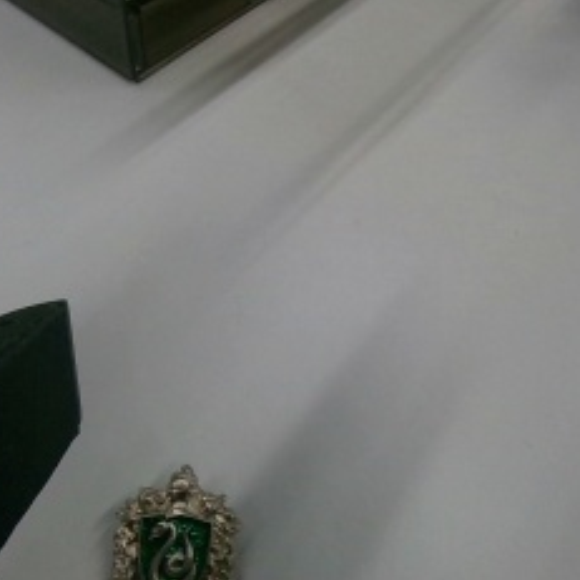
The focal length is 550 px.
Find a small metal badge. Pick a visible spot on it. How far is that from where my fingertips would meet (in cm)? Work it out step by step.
Where the fingertips would meet: at (340, 320), depth: about 11.4 cm
Small metal badge: at (177, 523), depth: about 15.0 cm
Ahead = object depth - fingertip depth = 15.0 - 11.4 = 3.6 cm
Right of the fingertips: about -4.2 cm
Down from the fingertips: about 5.9 cm
Distance = sqrt(ahead^2 + right^2 + down^2) = sqrt(3.6^2 + (-4.2)^2 + 5.9^2) = 8.1 cm
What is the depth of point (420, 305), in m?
0.211
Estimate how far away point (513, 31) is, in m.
0.314
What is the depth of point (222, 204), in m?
0.222
